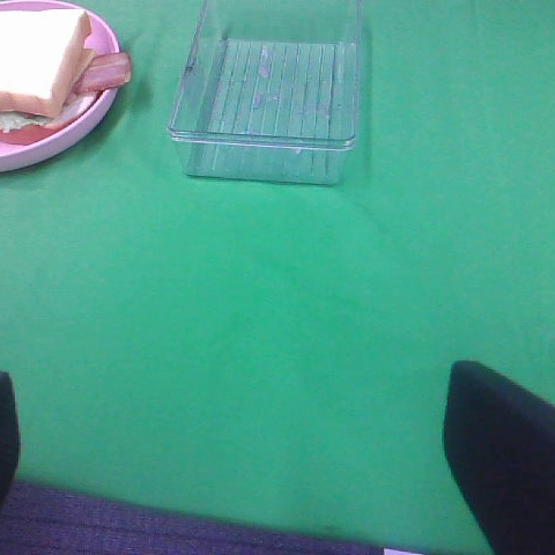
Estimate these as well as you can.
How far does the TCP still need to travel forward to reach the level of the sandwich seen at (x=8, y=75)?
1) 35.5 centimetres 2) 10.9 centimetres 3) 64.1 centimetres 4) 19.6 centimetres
1
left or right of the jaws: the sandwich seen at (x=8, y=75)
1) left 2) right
1
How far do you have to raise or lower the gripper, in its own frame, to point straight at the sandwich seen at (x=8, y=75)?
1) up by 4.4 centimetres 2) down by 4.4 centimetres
1
